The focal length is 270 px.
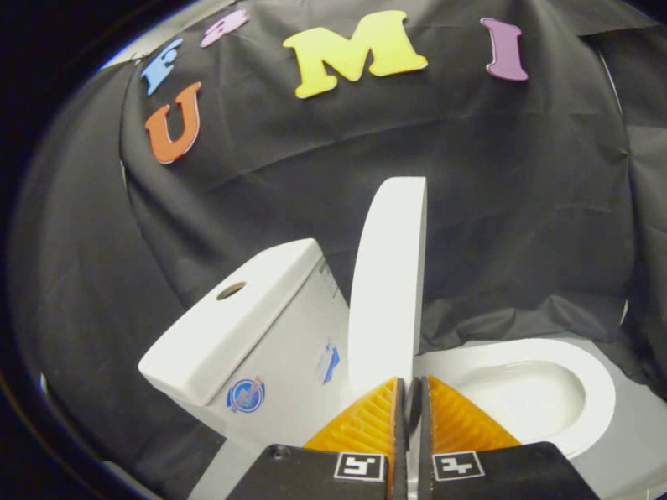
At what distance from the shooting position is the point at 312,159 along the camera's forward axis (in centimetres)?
82.6

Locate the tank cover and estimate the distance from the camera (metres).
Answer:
[222, 327], 0.250 metres

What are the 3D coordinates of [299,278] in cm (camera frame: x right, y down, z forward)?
(-5.0, 4.6, 39.6)

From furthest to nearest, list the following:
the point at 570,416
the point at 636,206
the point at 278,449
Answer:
the point at 636,206 > the point at 570,416 > the point at 278,449

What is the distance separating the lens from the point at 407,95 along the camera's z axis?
662mm

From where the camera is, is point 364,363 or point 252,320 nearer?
point 364,363

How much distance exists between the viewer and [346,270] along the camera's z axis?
1.012m

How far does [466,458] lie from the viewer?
49 millimetres

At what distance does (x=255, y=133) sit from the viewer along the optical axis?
81.4cm

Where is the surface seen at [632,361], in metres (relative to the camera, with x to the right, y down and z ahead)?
(1.013, 0.451, 0.406)

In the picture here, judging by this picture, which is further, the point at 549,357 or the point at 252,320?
the point at 549,357

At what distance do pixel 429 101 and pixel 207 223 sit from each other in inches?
36.68

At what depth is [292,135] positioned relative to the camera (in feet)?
2.611

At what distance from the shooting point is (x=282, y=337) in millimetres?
316

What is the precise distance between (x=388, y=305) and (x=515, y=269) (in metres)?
0.949

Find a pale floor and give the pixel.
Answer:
(659,446)

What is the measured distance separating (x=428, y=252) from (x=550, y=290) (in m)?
0.537

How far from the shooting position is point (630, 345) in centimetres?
47.7

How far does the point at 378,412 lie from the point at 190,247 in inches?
47.02
